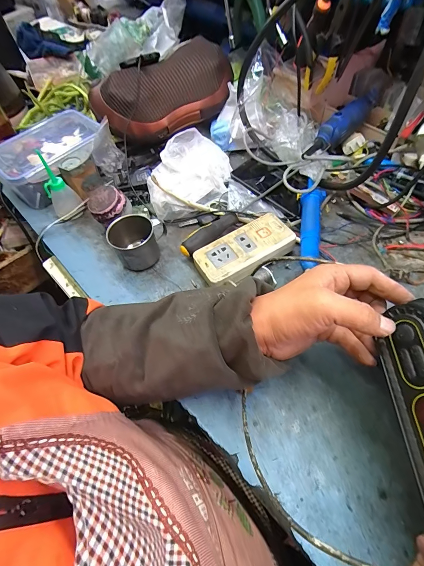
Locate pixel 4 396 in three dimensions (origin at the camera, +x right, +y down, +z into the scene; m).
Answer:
(-0.137, 0.075, 0.196)

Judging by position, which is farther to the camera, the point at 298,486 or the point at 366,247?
the point at 366,247

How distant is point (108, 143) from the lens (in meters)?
0.59

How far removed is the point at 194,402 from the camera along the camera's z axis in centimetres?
35.8

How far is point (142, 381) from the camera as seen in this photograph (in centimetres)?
30.5

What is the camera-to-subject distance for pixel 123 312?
0.34 metres

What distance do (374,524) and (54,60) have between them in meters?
1.08

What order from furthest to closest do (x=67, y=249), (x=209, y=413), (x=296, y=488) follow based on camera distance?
(x=67, y=249) → (x=209, y=413) → (x=296, y=488)

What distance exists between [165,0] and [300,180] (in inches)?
21.27

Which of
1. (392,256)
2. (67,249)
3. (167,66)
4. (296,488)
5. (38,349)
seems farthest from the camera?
(167,66)

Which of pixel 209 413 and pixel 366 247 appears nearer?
pixel 209 413

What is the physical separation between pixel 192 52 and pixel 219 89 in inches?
3.35

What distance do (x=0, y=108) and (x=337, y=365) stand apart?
82.9 cm

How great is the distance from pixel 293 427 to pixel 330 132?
0.50 metres

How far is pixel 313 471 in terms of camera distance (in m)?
0.31

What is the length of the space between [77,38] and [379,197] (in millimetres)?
938

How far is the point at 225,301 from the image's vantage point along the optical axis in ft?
0.92

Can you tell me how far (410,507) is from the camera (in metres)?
0.30

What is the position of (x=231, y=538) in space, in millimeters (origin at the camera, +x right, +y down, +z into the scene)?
(19, 252, 294)

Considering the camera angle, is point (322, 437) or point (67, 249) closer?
point (322, 437)

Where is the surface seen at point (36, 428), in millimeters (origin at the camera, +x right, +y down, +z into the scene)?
(-116, 96, 197)

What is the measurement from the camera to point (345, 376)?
366 mm

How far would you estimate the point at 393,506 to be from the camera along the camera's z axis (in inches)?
11.67
